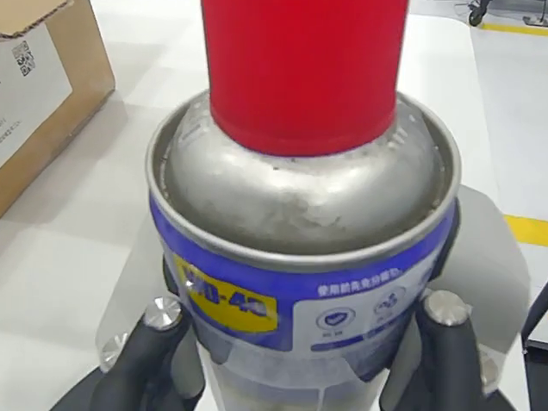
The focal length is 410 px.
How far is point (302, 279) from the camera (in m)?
0.070
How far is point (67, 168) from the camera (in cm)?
32.0
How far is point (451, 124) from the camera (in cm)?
34.8
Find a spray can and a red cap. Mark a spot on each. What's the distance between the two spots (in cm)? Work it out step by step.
Spray can: pixel (302, 189), depth ≈ 7.1 cm
Red cap: pixel (302, 0), depth ≈ 5.6 cm
Offset across the image ≈ 2.5 cm
Depth offset = 7.1 − 5.6 = 1.5 cm
Total distance = √(offset across the image² + depth offset²) = √(2.5² + 1.5²) = 2.9 cm
